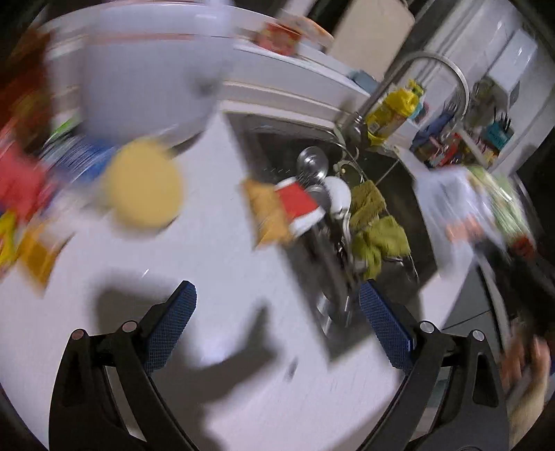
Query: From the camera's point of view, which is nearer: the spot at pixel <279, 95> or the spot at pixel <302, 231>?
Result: spot at pixel <302, 231>
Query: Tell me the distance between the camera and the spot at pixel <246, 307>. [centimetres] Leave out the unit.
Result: 20.1
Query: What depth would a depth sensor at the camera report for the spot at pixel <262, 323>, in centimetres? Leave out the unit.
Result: 19.8
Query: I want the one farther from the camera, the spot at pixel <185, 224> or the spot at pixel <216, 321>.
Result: spot at pixel <185, 224>
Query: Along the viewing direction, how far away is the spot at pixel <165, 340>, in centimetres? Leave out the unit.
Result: 7.5
